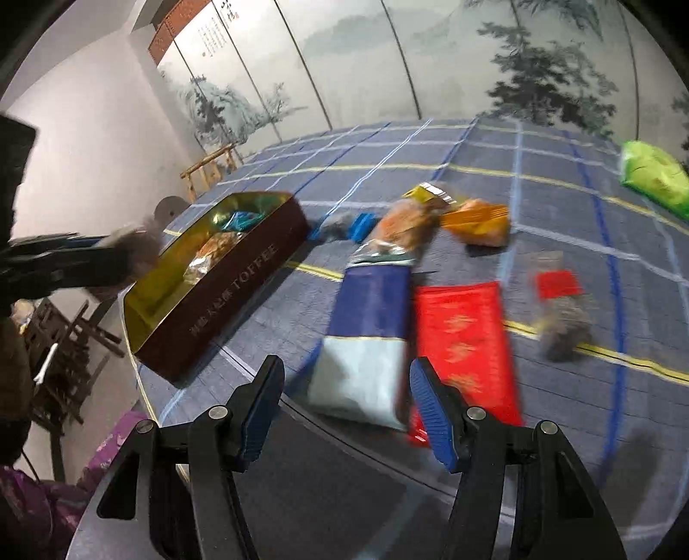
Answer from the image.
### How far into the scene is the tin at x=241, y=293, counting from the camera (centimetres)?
The photo places the tin at x=241, y=293 at a depth of 24.7 cm.

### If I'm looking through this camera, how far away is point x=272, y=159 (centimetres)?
Along the camera's viewing axis, point x=272, y=159 is 64.4 cm out.

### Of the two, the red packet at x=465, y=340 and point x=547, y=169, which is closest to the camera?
Of point x=547, y=169 and the red packet at x=465, y=340, the one nearer the lens is the red packet at x=465, y=340.

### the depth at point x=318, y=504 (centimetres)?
Looking through the camera, point x=318, y=504 is about 11.3 cm away.

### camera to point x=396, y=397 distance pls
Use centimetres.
In camera coordinates, point x=396, y=397 has a depth of 13.3 cm.

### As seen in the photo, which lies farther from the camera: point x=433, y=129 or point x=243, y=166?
Between point x=243, y=166 and point x=433, y=129, the one that lies farther from the camera is point x=243, y=166.

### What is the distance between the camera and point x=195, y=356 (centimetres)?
Measured from the camera, point x=195, y=356 is 22.2 cm away.

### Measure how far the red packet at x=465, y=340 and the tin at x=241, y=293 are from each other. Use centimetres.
The red packet at x=465, y=340 and the tin at x=241, y=293 sit about 20.3 cm from each other.

